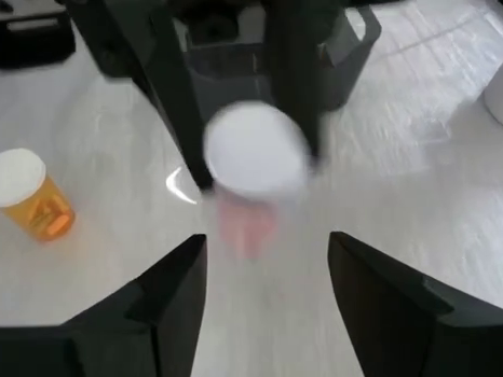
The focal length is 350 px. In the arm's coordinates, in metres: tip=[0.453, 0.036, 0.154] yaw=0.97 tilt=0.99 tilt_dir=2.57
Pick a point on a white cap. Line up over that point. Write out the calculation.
White cap: pixel (10, 176)
Going straight down, the gripper lands at: (270, 356)
Offset right in the image ≈ -0.174 m
Offset up in the image ≈ 0.099 m
Image right, in the arm's axes = (cos(yaw), sin(yaw)) = (cos(0.97), sin(0.97)) = (0.565, 0.825)
Image up, in the arm's axes = (-sin(yaw), cos(yaw)) = (-0.825, 0.565)
Move = offset right × image right + offset up × image up = -0.174 × (0.565, 0.825) + 0.099 × (-0.825, 0.565) = (-0.180, -0.088) m
Target = tip + move = (0.453, 0.036) + (-0.180, -0.088) = (0.273, -0.052) m
Distance to move = √((-0.180)² + (-0.088)²) = 0.200 m
Lined up to begin with (within 0.02 m)? 0.200 ≥ 0.02, so no
